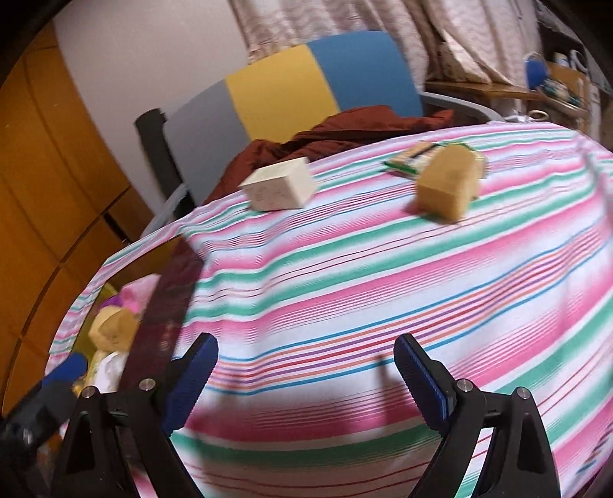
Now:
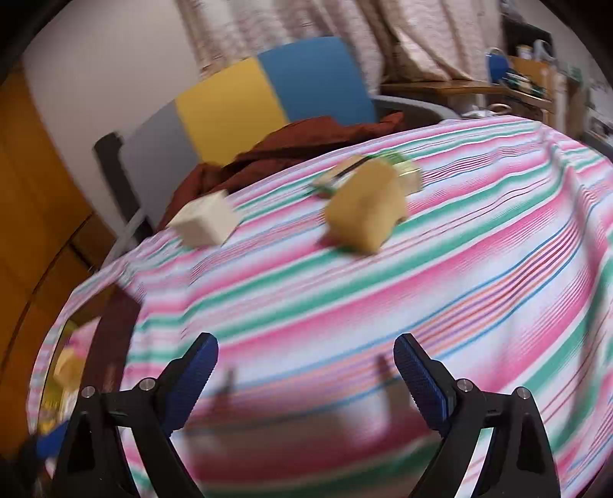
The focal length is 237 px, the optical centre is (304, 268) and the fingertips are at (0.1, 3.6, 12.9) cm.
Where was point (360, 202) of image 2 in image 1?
[449, 175]
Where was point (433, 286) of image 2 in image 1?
[508, 250]
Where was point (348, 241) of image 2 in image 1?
[435, 209]
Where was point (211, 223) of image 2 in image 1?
[293, 186]
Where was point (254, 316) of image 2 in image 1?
[351, 267]
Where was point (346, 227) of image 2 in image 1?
[438, 195]
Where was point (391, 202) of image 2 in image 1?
[471, 180]
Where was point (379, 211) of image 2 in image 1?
[464, 185]
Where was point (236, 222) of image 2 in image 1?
[313, 189]
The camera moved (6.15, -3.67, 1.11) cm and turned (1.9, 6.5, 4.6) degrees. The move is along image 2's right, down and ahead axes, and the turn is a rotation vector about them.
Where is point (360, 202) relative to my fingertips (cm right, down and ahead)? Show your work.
Same point in image 1: (449, 175)
Lens distortion: too large to triangulate
Estimated depth ≈ 18.5 cm
Right of the camera ≈ 4.6 cm
Down from the camera ≈ -5.4 cm
Offset = (right, down, depth) − fingertips = (4.6, -5.4, 18.5) − (0.1, 3.6, 12.9) = (4.5, -9.0, 5.6) cm
Is that point where the fingertips would close? no
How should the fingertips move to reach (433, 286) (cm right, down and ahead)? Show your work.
Same point in image 1: (508, 250)
Lens distortion: too large to triangulate
Estimated depth ≈ 15.5 cm
Right of the camera ≈ 9.5 cm
Down from the camera ≈ 1.3 cm
Offset = (right, down, depth) − fingertips = (9.5, 1.3, 15.5) − (0.1, 3.6, 12.9) = (9.4, -2.3, 2.6) cm
Is that point where the fingertips would close? no
